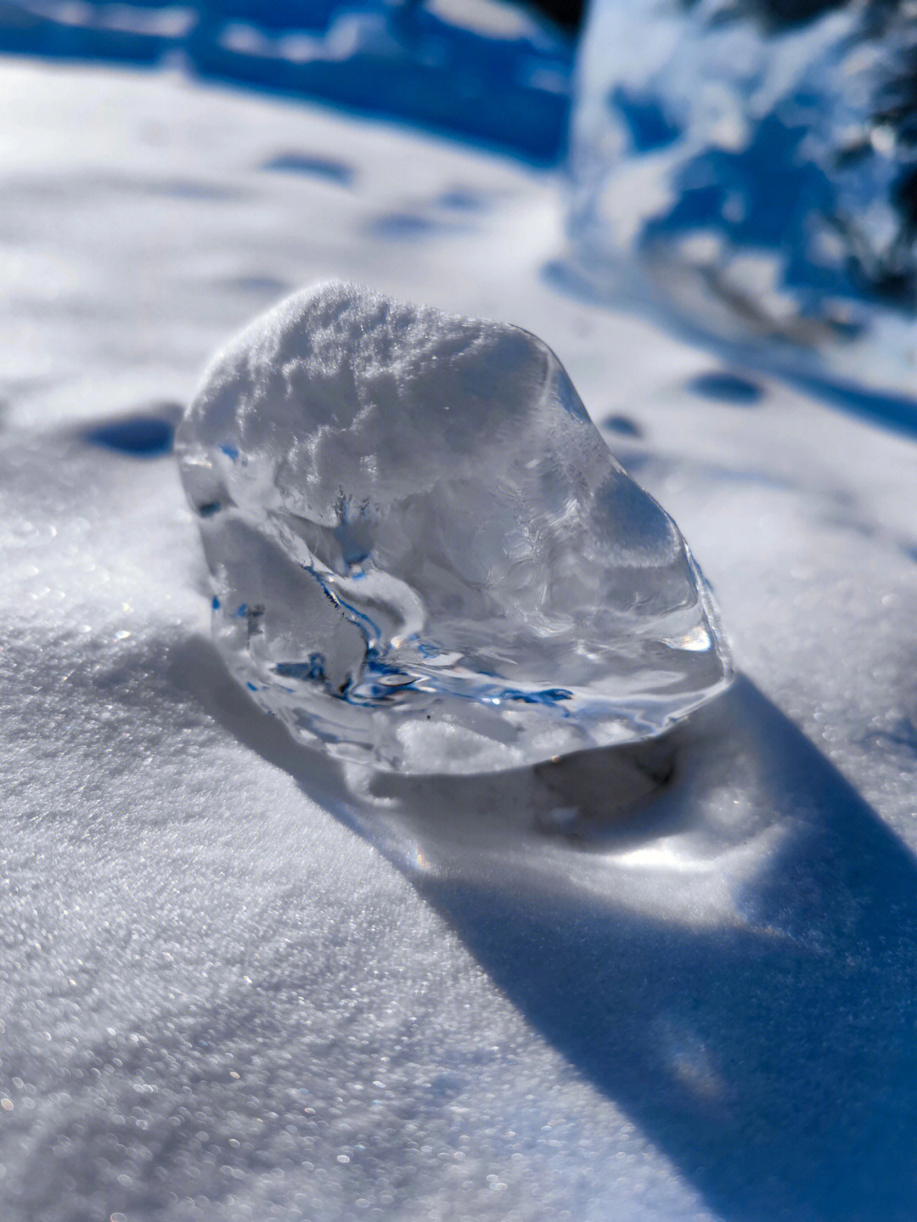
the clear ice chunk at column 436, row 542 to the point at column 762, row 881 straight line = 7.9 cm
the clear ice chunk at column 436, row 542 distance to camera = 23.8 cm
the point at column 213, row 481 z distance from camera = 25.7 cm
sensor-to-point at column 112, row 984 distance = 20.9 cm
